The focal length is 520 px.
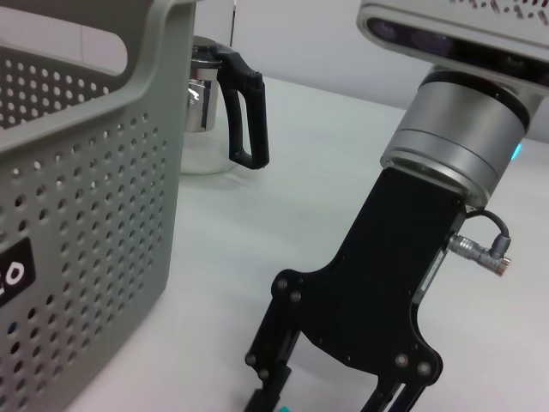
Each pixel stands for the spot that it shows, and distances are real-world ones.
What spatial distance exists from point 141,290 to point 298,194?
0.799ft

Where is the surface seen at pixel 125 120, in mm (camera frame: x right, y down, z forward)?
(-64, -40, 236)

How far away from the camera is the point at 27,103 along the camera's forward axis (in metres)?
0.370

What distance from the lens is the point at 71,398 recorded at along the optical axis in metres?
0.262

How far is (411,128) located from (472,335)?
0.637 ft

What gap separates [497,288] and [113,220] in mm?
313

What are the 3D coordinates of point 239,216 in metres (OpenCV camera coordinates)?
(-0.026, 0.006, 0.460)

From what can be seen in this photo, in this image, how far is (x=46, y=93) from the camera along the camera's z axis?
1.181 feet

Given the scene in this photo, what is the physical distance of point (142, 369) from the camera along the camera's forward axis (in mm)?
297

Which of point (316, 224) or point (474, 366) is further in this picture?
point (316, 224)

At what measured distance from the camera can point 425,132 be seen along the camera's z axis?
0.763 feet

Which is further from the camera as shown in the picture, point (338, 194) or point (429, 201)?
point (338, 194)

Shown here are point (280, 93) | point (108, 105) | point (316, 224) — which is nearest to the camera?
point (108, 105)

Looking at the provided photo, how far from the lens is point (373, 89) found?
861mm

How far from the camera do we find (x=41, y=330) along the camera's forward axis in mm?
220

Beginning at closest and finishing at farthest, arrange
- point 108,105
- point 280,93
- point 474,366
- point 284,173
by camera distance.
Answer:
point 108,105
point 474,366
point 284,173
point 280,93

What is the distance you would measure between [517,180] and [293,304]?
0.496m

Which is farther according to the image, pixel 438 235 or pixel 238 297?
pixel 238 297

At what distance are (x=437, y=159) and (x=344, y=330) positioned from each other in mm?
85

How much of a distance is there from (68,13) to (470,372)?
336 millimetres

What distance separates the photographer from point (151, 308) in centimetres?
34.1

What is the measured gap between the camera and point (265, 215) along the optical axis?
468 mm

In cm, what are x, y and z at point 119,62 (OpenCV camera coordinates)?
(-17.7, -17.6, 62.6)
